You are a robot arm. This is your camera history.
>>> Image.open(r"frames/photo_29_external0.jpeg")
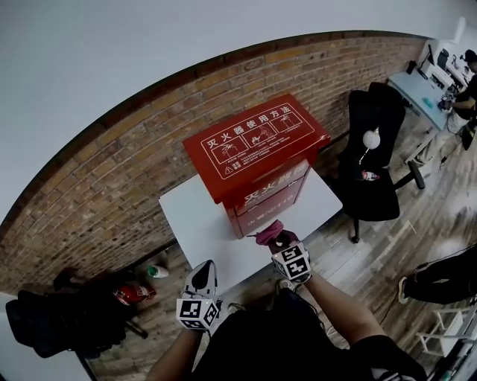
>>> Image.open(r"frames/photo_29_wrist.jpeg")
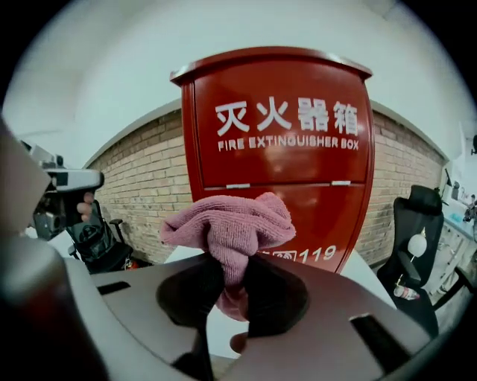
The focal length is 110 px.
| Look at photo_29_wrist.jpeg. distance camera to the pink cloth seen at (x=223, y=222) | 2.3 inches |
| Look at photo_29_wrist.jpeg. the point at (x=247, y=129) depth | 5.5 inches |
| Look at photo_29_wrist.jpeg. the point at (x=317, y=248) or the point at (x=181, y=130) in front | the point at (x=317, y=248) |
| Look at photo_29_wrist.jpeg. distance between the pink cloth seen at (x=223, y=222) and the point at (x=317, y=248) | 8.4 inches |
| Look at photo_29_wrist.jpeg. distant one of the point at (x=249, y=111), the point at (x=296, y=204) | the point at (x=296, y=204) |
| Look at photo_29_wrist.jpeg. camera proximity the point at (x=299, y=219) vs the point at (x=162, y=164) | the point at (x=299, y=219) |
